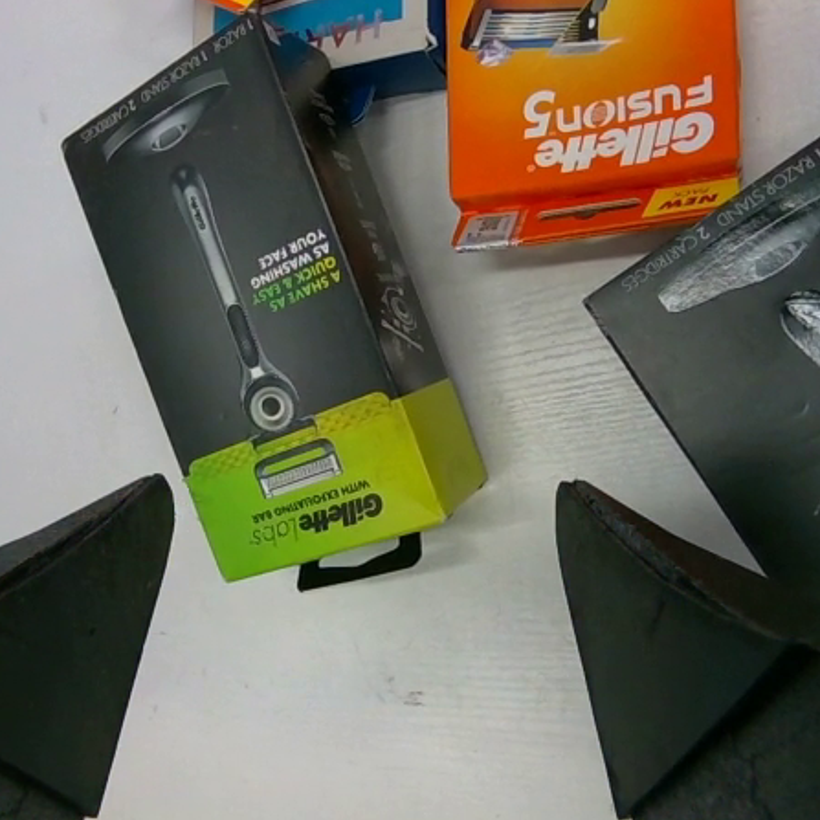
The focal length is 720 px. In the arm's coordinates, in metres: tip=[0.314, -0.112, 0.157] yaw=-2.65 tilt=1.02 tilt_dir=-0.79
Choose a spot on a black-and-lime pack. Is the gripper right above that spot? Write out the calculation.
Black-and-lime pack: at (307, 398)
Spot straight below the gripper: (536, 476)
Gap right in the picture ≈ -0.064 m
Gap up in the picture ≈ 0.026 m
Picture right, in the arm's axes = (cos(yaw), sin(yaw)) = (cos(-2.65), sin(-2.65)) = (-0.882, -0.472)
Picture up, in the arm's axes = (-sin(yaw), cos(yaw)) = (0.472, -0.882)
Move = gap right × picture right + gap up × picture up = -0.064 × (-0.882, -0.472) + 0.026 × (0.472, -0.882) = (0.069, 0.007) m
New position = tip + move = (0.314, -0.112) + (0.069, 0.007) = (0.383, -0.105) m
Distance to move = √(0.069² + 0.007²) = 0.069 m
Lined up (within 0.02 m)? 0.069 ≥ 0.02, so no
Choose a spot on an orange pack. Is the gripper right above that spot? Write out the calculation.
Orange pack: at (597, 68)
Spot straight below the gripper: (536, 476)
Gap right in the picture ≈ 0.029 m
Gap up in the picture ≈ 0.142 m
Picture right, in the arm's axes = (cos(yaw), sin(yaw)) = (cos(-2.65), sin(-2.65)) = (-0.882, -0.472)
Picture up, in the arm's axes = (-sin(yaw), cos(yaw)) = (0.472, -0.882)
Move = gap right × picture right + gap up × picture up = 0.029 × (-0.882, -0.472) + 0.142 × (0.472, -0.882) = (0.041, -0.139) m
New position = tip + move = (0.314, -0.112) + (0.041, -0.139) = (0.355, -0.251) m
Distance to move = √(0.041² + (-0.139)²) = 0.145 m
Lined up (within 0.02 m)? 0.145 ≥ 0.02, so no
